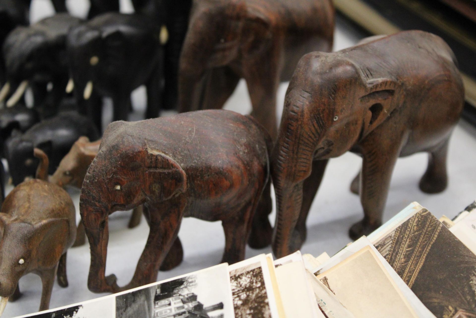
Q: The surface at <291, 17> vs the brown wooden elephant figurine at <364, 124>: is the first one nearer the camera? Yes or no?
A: no
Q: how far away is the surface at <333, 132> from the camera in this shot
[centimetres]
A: 46.7 cm
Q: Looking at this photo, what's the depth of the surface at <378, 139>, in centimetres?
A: 49.2 cm
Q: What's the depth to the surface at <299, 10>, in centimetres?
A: 58.0 cm
